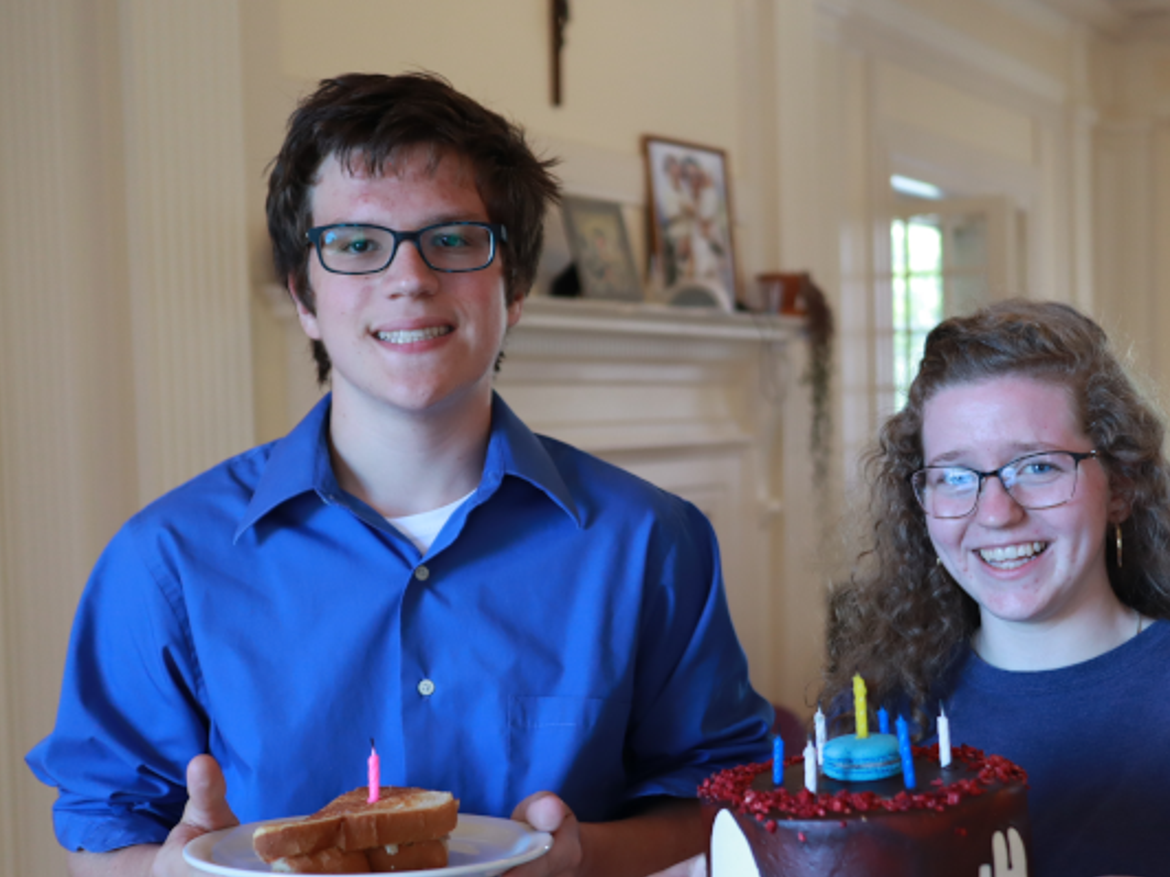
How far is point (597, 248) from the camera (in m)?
4.043
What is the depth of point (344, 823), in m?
1.103
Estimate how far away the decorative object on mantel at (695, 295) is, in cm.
436.9
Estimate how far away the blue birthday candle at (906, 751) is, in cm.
107.5
